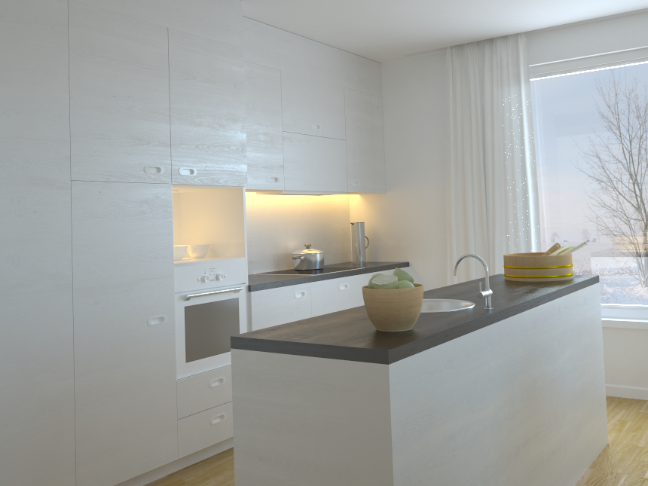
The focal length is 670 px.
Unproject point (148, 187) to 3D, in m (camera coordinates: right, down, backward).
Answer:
(-0.91, -0.29, -3.46)

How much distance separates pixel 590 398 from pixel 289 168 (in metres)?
2.43

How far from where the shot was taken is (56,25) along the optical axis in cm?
303

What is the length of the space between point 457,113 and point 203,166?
2.41m

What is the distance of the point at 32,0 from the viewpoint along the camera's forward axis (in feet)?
9.63

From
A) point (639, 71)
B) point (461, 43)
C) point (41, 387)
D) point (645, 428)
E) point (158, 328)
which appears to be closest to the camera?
point (41, 387)

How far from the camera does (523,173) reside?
5.04 m

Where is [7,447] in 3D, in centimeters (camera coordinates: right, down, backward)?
(-131, 84, -288)

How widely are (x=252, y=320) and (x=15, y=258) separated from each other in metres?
1.55

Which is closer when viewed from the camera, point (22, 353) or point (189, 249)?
point (22, 353)

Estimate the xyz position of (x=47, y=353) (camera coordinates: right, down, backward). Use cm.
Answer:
(-122, 48, -302)

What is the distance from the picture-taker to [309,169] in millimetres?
4913

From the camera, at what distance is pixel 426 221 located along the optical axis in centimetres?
560

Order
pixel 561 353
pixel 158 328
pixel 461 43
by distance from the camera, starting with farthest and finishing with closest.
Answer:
pixel 461 43 > pixel 158 328 > pixel 561 353

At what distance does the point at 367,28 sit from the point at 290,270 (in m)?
1.92

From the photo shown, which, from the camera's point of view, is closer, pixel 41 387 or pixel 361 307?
pixel 361 307

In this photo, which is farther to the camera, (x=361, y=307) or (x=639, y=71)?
(x=639, y=71)

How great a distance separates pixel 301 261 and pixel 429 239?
45.7 inches

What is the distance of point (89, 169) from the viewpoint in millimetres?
3181

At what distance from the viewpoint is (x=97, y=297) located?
3.23m

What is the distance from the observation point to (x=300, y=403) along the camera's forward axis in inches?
81.7

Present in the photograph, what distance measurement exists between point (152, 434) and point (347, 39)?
3.11 meters

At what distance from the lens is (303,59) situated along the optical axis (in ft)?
16.0
